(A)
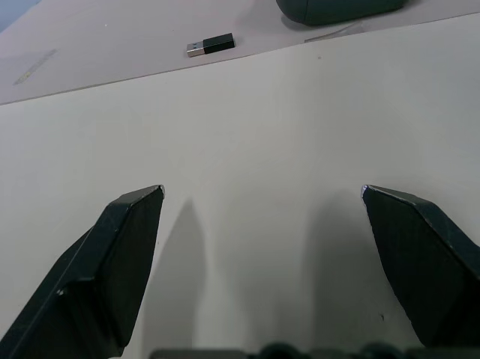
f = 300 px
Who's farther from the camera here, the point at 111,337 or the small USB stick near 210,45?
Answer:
The more distant is the small USB stick near 210,45.
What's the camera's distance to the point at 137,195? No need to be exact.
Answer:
9 cm.
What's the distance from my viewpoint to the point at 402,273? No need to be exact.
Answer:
8 cm, roughly.
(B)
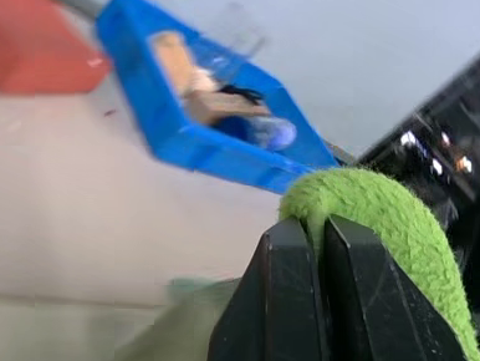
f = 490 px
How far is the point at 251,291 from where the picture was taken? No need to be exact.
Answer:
Maybe 7 cm.
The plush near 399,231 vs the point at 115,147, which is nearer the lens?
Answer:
Closer: the plush near 399,231
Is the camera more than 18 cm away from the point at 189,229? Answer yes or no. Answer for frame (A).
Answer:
No
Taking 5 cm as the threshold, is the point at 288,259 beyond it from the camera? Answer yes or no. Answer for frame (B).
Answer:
Yes
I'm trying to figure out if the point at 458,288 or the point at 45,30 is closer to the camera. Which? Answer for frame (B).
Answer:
It looks like the point at 458,288 is nearer.
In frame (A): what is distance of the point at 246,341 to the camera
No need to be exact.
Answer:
Estimated at 9 cm.
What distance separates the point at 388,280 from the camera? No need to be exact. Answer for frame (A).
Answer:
Depth: 9 cm.
